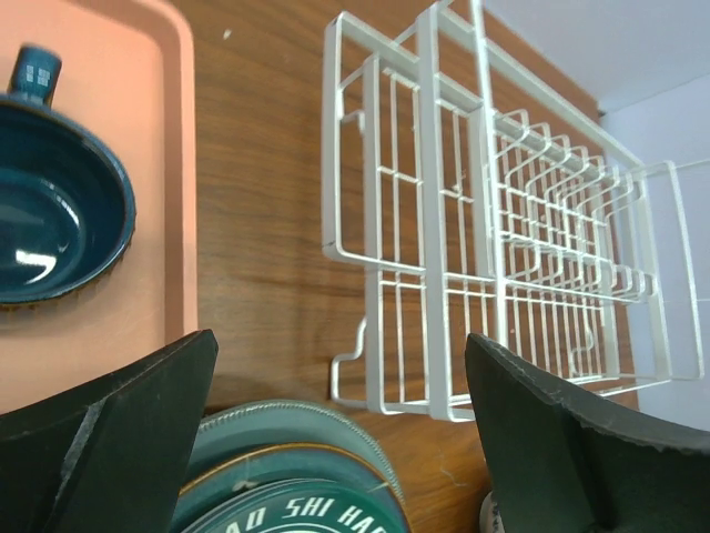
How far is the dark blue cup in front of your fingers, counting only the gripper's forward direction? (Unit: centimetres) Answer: 7.1 centimetres ahead.
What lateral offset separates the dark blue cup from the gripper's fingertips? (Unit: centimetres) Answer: Maybe 12.4 centimetres left.
